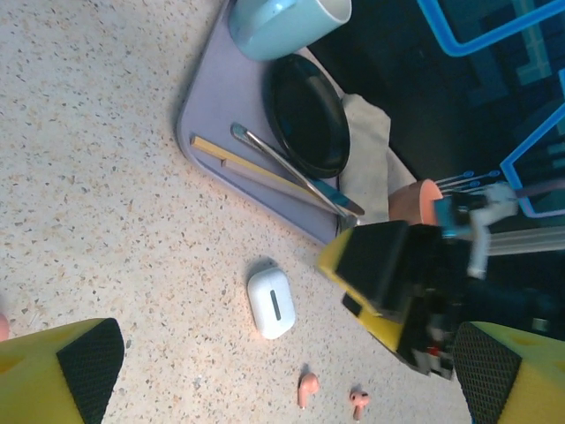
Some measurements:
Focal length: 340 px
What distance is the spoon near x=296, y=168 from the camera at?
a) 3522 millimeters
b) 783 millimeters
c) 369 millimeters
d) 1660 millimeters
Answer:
c
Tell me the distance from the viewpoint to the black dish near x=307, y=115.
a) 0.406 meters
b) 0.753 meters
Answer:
a
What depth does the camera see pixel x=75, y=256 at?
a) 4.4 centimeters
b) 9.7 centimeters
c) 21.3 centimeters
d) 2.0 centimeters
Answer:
c
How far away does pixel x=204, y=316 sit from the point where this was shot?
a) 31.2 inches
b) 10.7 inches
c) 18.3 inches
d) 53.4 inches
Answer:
b
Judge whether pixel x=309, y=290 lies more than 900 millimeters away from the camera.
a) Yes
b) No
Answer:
b
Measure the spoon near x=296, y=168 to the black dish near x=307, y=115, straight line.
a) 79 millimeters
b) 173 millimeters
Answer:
a
